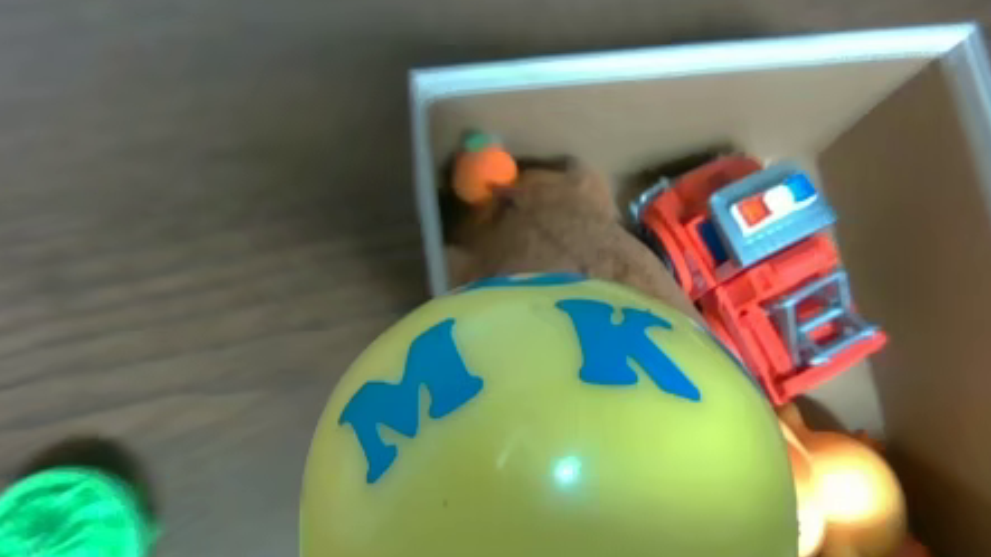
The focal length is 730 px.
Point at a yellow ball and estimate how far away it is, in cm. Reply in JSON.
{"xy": [551, 508], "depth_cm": 5.9}
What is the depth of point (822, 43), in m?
0.235
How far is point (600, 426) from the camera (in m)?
0.062
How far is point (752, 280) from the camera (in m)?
0.250
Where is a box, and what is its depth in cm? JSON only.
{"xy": [873, 104], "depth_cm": 27.8}
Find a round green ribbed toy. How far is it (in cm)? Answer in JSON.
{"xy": [63, 535], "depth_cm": 23.6}
